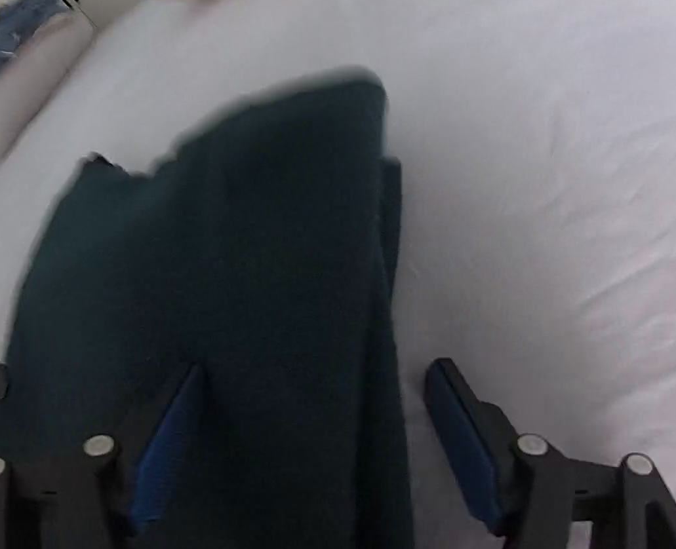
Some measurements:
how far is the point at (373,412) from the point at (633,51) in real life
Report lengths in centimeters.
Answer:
about 19.3 centimeters
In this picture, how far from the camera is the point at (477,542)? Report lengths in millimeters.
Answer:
about 87 millimeters
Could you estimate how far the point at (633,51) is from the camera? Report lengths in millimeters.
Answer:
about 130 millimeters
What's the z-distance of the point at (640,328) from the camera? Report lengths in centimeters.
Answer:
about 9.2 centimeters
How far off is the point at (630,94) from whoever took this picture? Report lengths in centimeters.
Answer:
about 12.4 centimeters
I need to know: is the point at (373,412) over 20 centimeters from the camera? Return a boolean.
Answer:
false
